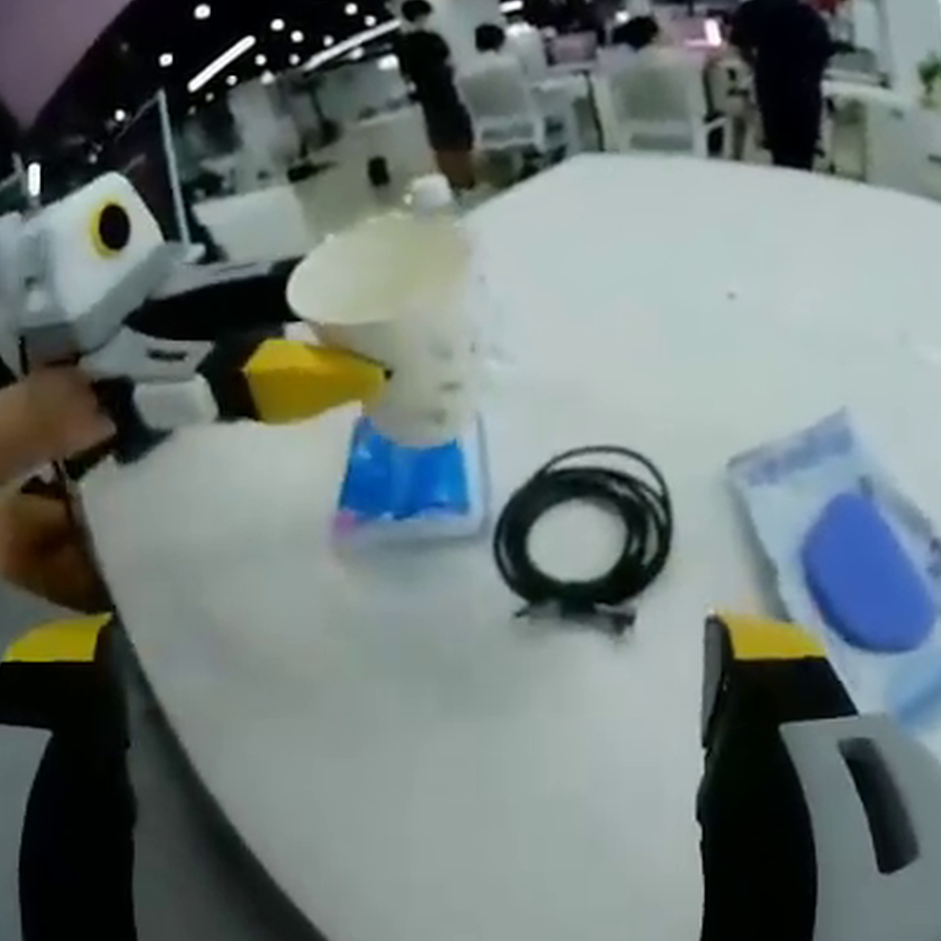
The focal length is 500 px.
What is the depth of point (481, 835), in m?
0.163
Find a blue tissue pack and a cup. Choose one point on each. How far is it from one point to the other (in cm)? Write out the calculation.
Blue tissue pack: pixel (403, 492), depth ~ 31.6 cm
Cup: pixel (381, 291), depth ~ 19.0 cm
Difference across the image ~ 9.9 cm
Depth difference = 31.6 - 19.0 = 12.6 cm
Distance = sqrt(difference across the image**2 + depth difference**2) = sqrt(9.9**2 + 12.6**2) = 16.0 cm
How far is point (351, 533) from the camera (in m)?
0.318
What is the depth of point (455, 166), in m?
3.327
